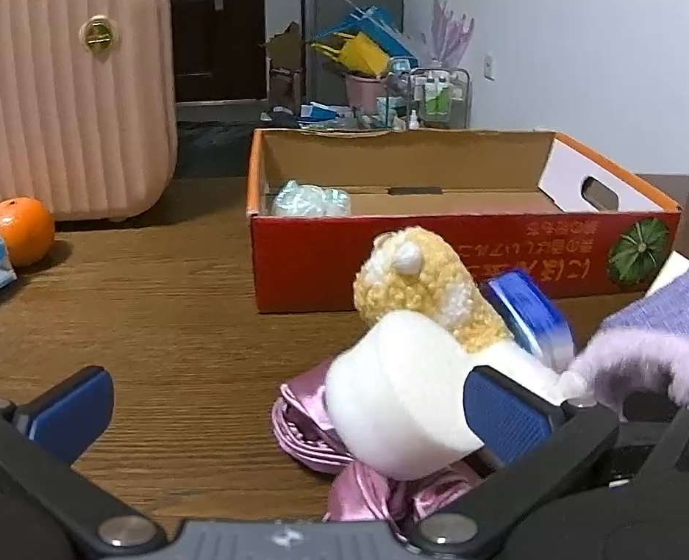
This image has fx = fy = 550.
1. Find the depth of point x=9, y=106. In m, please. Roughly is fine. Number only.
0.40
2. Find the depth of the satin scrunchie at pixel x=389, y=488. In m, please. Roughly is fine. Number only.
0.19
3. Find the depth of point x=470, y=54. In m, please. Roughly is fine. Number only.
1.96
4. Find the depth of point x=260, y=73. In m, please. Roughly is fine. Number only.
4.51
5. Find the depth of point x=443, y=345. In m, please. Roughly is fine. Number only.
0.20
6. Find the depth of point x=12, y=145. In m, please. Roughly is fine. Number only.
0.41
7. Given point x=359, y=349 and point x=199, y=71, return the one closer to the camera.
point x=359, y=349
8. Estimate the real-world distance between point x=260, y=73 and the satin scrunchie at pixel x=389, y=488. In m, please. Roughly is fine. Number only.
4.76
